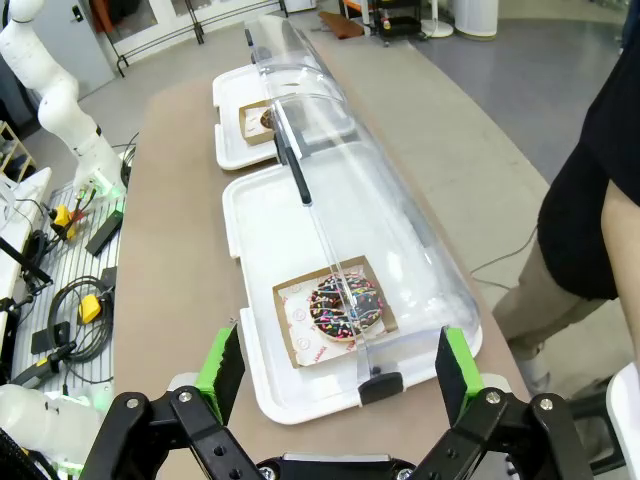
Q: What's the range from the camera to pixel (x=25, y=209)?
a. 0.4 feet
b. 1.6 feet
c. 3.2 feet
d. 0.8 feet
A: c
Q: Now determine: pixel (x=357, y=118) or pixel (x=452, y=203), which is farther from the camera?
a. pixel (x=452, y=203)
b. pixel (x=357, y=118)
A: a
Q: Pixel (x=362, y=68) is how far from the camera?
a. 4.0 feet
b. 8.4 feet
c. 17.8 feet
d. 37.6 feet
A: b
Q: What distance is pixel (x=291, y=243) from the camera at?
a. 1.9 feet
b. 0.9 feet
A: a
